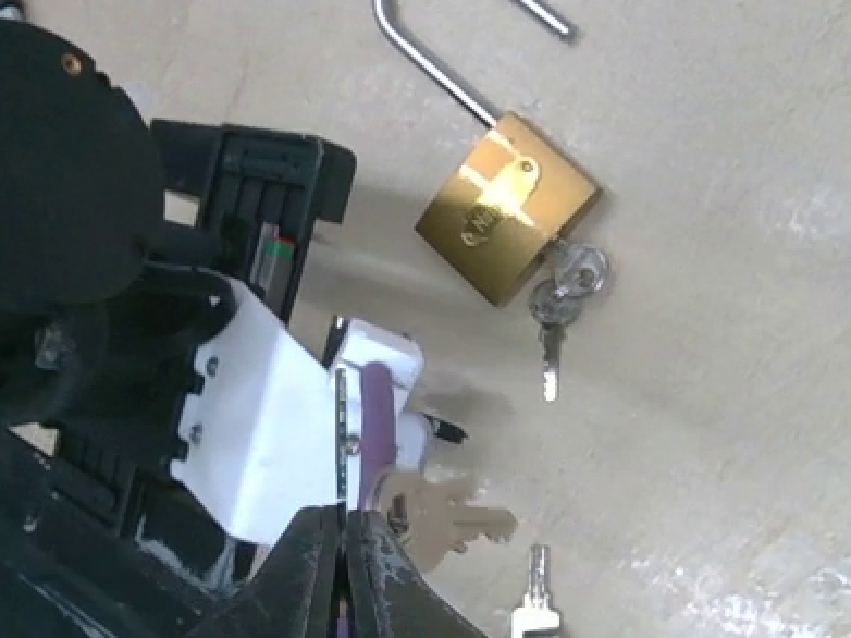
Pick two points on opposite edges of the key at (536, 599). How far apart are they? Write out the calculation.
Actual span ≈ 3.5 cm
Opposite edges: (536, 545), (536, 636)
Apparent span = 636 − 545 = 91 px
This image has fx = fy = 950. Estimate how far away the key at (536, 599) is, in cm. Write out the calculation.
Depth = focal length × actual span / apparent span = 950 × 3.5 / 91 = 36.5 cm
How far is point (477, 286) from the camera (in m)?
0.353
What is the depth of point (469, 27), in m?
0.360
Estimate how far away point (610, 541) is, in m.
0.351
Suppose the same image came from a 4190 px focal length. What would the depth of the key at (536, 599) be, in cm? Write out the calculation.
Depth = focal length × actual span / apparent span = 4190 × 3.5 / 91 = 161.2 cm
